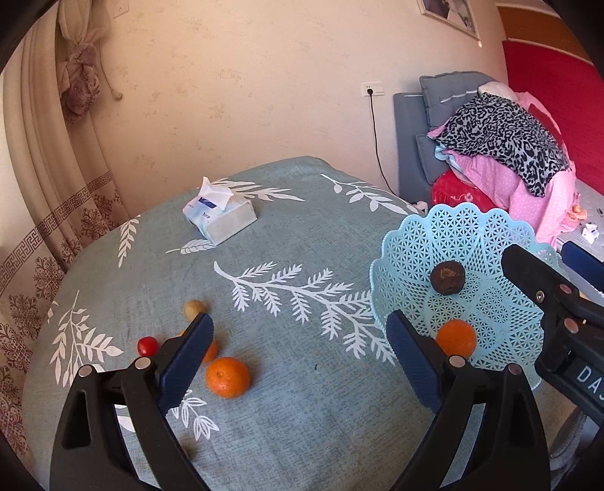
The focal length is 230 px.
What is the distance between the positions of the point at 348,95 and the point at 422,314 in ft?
4.335

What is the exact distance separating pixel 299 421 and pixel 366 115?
1.482 metres

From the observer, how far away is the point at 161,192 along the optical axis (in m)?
0.994

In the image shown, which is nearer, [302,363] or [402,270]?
[302,363]

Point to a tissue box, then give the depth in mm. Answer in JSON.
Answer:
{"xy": [221, 219], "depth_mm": 351}

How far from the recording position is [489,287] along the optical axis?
19.1cm

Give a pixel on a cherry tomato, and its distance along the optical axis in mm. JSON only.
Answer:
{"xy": [147, 346], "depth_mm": 204}

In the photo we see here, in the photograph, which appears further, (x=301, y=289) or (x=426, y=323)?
(x=301, y=289)

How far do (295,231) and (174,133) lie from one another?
95.0 centimetres

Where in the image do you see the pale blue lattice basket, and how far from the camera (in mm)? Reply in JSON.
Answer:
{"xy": [464, 226], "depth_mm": 223}

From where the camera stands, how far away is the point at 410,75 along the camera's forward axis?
113.9 cm

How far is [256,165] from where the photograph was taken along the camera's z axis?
1.134m

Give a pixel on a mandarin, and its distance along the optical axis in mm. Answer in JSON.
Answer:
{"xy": [227, 377], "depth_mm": 165}

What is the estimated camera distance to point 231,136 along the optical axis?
1010 millimetres

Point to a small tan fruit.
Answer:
(193, 309)

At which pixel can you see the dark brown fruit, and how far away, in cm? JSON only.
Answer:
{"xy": [446, 277], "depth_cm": 19.8}

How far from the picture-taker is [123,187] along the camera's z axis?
889 millimetres

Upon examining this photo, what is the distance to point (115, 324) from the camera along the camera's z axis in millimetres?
256

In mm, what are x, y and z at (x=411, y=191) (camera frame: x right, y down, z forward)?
(780, -407, 1459)

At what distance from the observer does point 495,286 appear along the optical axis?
7.41 inches

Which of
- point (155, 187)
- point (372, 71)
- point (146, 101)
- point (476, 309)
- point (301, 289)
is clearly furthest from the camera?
point (372, 71)

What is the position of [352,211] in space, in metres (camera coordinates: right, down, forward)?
(0.084, -0.061, 0.363)

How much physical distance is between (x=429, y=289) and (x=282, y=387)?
178mm
